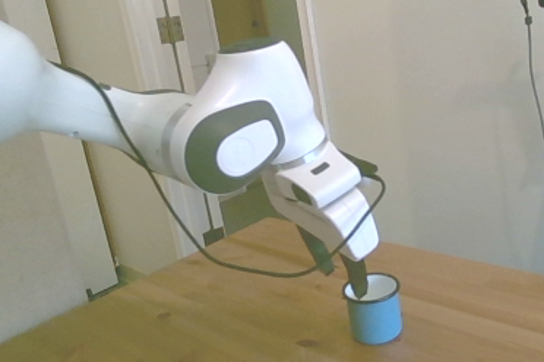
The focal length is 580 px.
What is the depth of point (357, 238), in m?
0.632
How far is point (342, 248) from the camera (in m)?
0.657
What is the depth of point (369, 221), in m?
0.638
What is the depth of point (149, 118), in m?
0.608
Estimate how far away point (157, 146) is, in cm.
58.6
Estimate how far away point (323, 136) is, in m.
0.655
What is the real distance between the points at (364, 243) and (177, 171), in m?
0.214
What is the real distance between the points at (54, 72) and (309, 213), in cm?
30.7
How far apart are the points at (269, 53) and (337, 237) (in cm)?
21.7
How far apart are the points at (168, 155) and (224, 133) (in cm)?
6.6
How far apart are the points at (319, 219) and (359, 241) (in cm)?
6.1
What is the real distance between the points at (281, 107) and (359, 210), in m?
0.140
